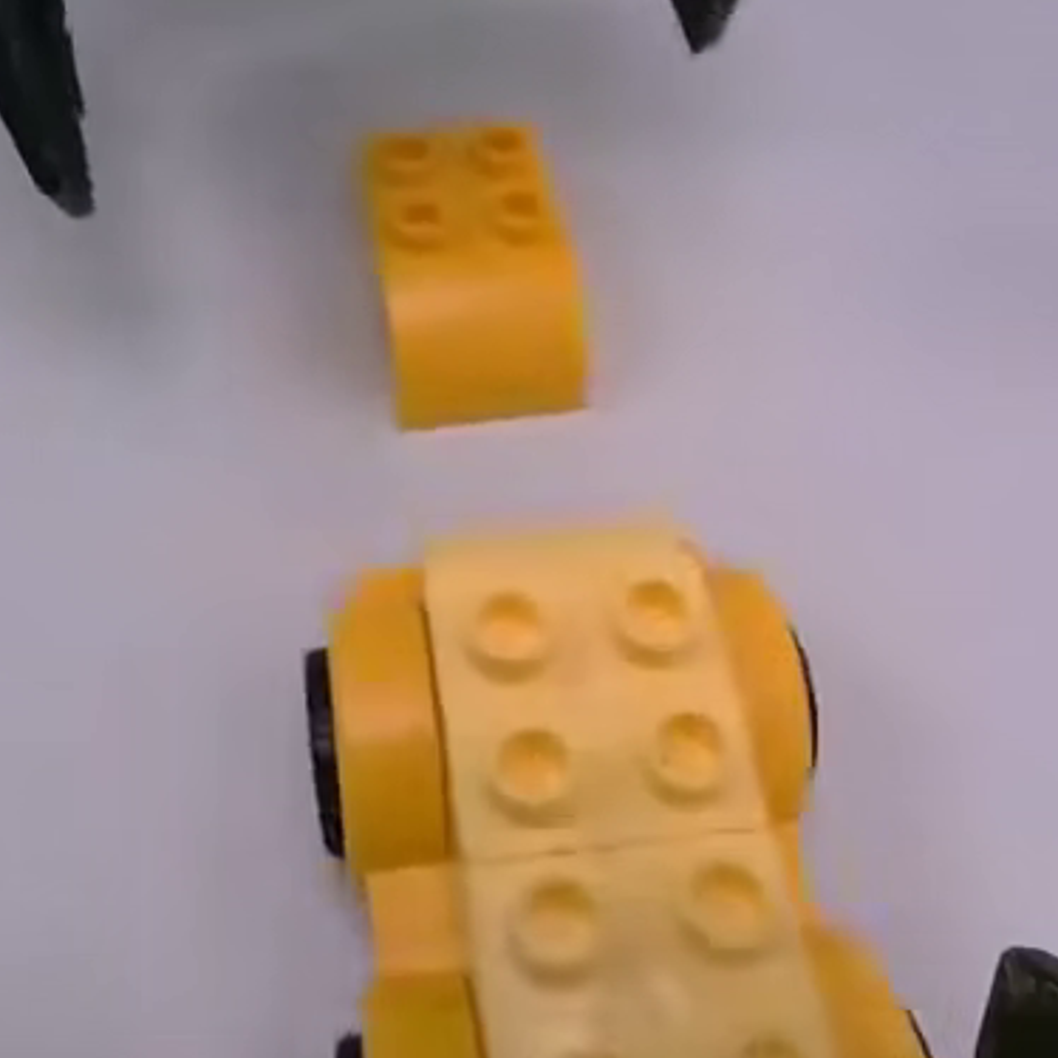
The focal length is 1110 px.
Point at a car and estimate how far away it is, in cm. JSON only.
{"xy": [620, 889], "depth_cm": 10.8}
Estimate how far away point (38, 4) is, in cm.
15.1
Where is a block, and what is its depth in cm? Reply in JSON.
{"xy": [479, 275], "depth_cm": 17.5}
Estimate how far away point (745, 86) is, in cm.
23.3
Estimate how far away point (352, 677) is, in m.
0.125
